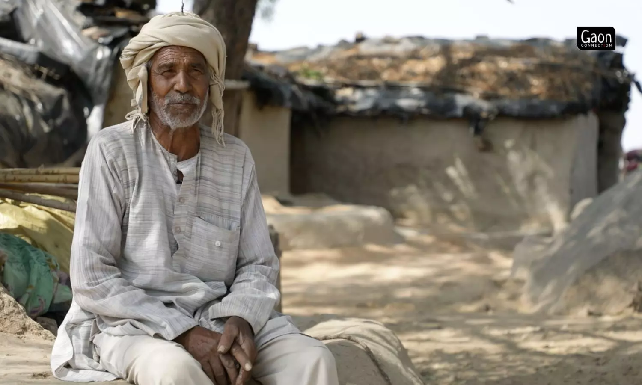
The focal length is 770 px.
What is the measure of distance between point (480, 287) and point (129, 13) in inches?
188

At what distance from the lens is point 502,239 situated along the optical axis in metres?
11.2

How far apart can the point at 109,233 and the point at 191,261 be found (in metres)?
0.28

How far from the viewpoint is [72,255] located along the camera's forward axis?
2420mm

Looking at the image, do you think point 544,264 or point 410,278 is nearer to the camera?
point 544,264

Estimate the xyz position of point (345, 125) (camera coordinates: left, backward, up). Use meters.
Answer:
(-0.44, -13.68, 1.18)

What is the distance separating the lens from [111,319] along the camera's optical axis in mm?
2457

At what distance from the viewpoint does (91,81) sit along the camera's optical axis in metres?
7.81

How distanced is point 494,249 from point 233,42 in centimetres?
630

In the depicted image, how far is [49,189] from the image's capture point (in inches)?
155

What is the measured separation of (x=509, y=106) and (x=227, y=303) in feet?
35.3

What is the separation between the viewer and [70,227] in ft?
13.6

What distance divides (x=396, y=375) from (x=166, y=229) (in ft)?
4.32

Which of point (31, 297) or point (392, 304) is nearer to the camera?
point (31, 297)

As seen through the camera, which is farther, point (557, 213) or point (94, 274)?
point (557, 213)

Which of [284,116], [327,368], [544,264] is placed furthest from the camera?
[284,116]

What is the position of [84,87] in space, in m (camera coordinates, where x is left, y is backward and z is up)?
(2.40, -7.83, 1.06)

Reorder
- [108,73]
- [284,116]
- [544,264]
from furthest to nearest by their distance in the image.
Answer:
[284,116]
[108,73]
[544,264]

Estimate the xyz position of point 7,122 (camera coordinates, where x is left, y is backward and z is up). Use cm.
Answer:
(268, -660, 60)

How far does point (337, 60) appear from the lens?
14.0 m

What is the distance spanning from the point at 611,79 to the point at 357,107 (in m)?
4.39

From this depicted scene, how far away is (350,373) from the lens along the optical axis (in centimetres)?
306

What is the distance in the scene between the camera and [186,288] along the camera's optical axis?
2.52m
